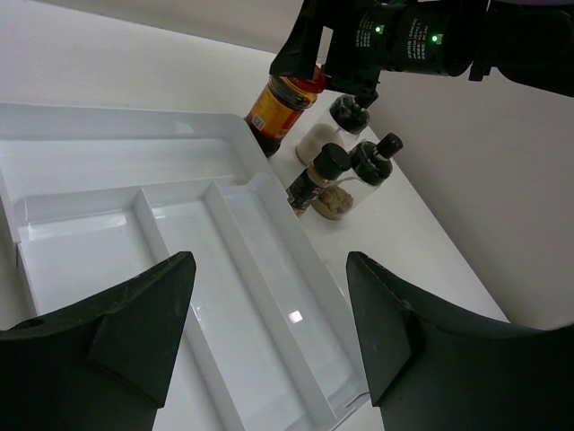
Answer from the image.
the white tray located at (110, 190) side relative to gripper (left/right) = left
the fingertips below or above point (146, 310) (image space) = above
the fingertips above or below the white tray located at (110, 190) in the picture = below
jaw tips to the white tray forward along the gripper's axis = 5.2 inches
